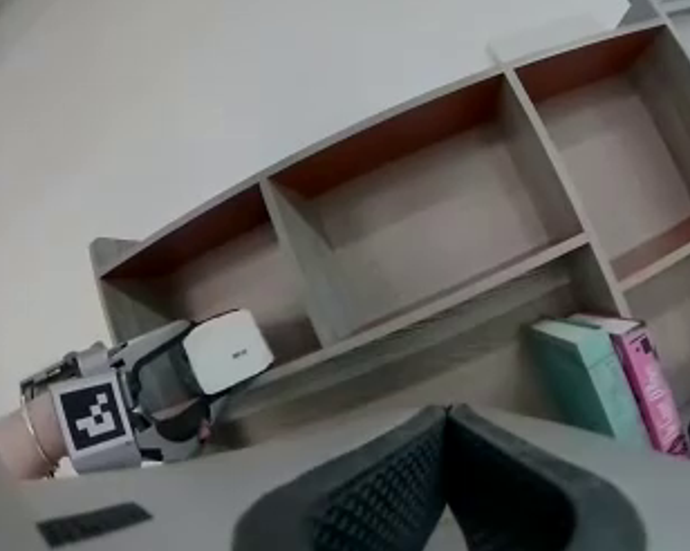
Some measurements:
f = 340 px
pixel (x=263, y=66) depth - 54.4 centimeters.
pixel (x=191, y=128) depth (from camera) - 58.8 centimeters.
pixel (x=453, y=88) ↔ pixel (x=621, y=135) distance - 29.1 centimeters.
